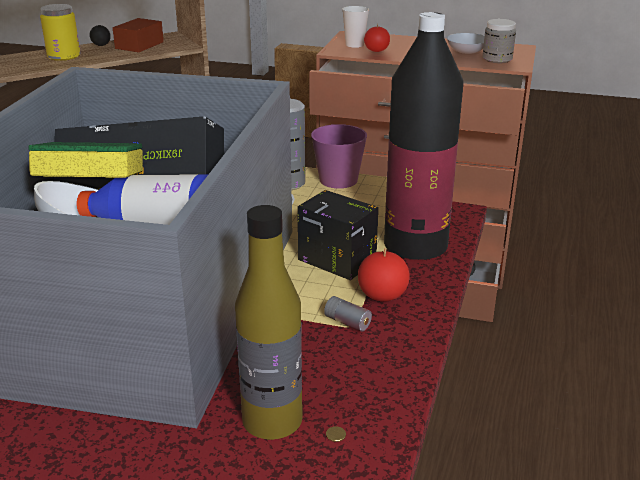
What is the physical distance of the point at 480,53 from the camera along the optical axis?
2.204m

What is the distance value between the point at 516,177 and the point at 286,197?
1.312 metres

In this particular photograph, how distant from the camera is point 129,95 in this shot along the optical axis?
1.038 meters

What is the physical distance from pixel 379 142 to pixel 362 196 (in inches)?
42.51

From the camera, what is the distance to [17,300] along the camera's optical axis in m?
0.728

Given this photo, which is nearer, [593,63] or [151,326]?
[151,326]

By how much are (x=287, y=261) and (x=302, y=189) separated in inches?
8.53

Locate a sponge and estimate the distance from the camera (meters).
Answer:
(85, 159), 0.847 meters

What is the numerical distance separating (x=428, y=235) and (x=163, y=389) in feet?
1.404

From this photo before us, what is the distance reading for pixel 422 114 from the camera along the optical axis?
0.938 m

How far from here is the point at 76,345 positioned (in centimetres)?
74.1

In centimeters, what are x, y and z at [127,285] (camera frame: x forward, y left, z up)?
(69.3, 17.1, -4.0)

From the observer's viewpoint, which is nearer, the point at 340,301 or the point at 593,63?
the point at 340,301

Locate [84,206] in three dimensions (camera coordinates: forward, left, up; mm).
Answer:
(874, 264, 38)

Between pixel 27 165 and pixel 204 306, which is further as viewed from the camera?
pixel 27 165

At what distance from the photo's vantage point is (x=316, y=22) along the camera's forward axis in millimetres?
4144

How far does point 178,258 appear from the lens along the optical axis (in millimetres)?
667

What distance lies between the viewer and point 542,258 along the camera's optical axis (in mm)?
2549
